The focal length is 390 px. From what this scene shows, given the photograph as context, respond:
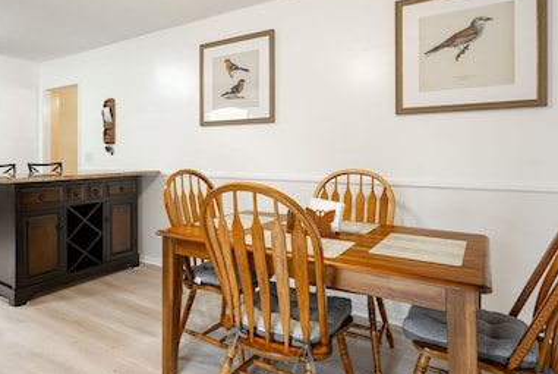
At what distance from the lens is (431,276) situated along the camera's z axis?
1.38 meters

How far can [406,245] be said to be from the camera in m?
1.78

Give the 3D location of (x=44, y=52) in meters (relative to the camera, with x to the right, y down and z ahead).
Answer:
(-2.81, -1.62, 4.08)

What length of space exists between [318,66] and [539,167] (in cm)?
145

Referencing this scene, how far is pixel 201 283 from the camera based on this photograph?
2045 mm

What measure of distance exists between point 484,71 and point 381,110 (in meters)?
0.60

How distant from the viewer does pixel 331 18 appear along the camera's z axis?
2856 mm

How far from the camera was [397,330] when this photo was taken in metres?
2.74

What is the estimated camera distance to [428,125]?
2.65 m

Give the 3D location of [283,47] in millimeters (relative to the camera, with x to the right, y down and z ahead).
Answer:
(15, -1111, 3035)

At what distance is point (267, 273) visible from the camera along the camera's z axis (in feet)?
4.82

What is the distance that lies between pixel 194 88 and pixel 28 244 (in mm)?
1898

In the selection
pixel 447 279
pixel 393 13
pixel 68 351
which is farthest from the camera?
pixel 393 13

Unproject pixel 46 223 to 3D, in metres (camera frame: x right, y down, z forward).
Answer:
(-1.79, 0.28, 2.72)

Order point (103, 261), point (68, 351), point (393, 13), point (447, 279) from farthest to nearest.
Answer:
1. point (103, 261)
2. point (393, 13)
3. point (68, 351)
4. point (447, 279)

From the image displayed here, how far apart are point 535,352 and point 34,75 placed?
5.44m

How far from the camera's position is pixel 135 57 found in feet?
12.4

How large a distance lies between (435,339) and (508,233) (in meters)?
1.30

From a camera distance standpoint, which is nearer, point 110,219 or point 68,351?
point 68,351

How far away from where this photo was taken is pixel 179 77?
3509mm

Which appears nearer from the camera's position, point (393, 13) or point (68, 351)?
point (68, 351)

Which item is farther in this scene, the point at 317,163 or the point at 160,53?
the point at 160,53

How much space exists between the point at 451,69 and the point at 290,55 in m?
1.10
